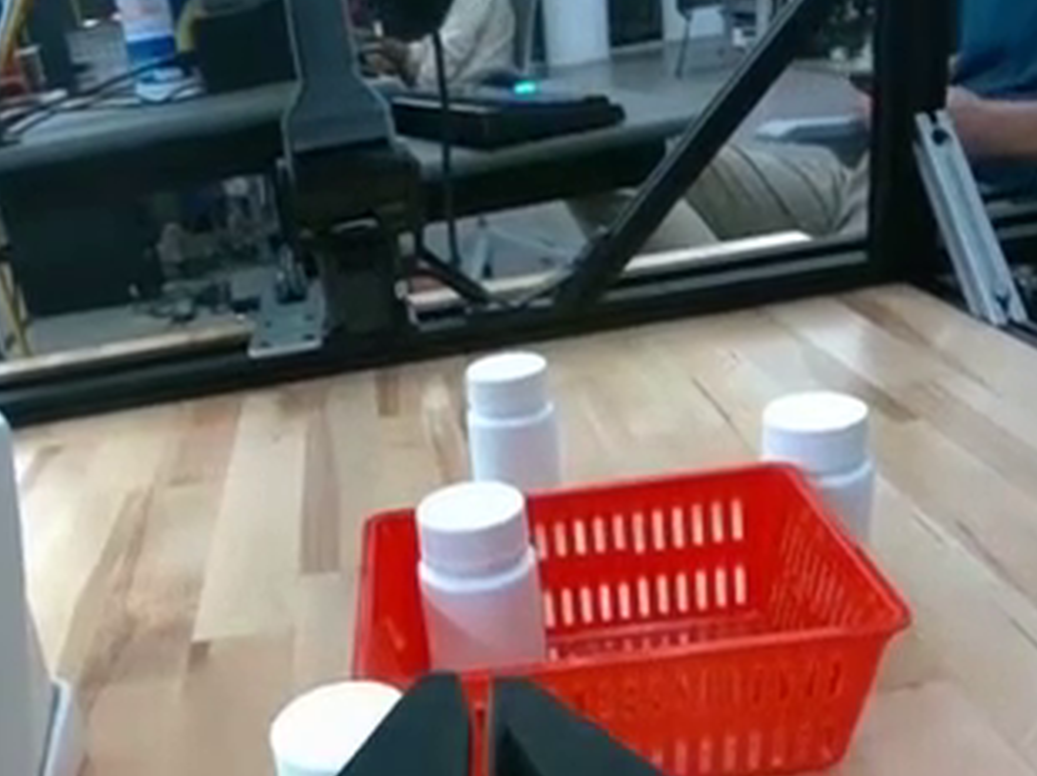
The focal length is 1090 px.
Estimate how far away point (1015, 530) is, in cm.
44.0
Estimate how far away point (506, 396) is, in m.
0.484
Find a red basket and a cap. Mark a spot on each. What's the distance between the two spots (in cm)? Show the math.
Red basket: pixel (697, 607), depth ≈ 41.1 cm
Cap: pixel (811, 419), depth ≈ 39.3 cm
Gap in the image plane ≈ 7.8 cm
Depth gap = 41.1 - 39.3 = 1.8 cm
Distance = sqrt(gap in the image plane^2 + depth gap^2) = sqrt(7.8^2 + 1.8^2) = 8.0 cm
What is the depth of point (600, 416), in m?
0.626
